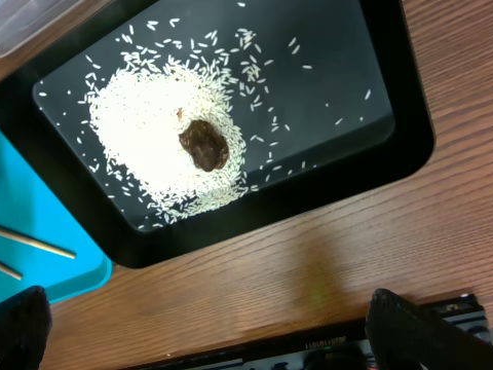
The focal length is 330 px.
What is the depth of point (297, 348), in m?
0.348
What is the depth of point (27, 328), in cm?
8.4
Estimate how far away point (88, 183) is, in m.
0.302
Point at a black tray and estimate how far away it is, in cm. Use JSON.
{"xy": [368, 152], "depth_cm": 25.7}
